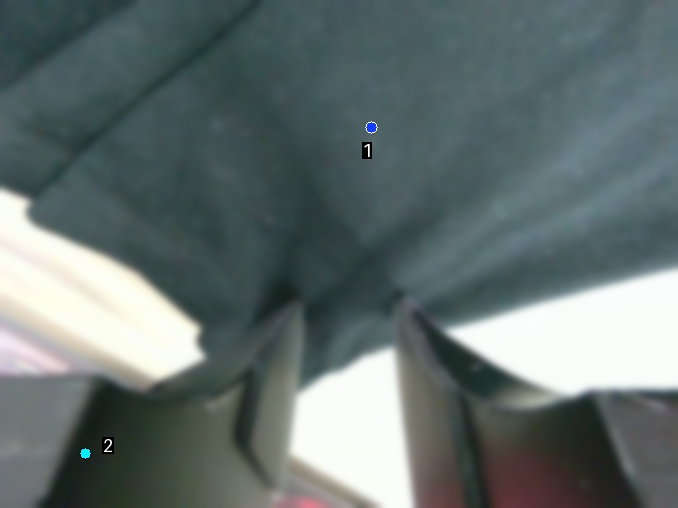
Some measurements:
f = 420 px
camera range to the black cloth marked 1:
106 mm.
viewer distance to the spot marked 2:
34 mm.
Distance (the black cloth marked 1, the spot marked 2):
91 mm.
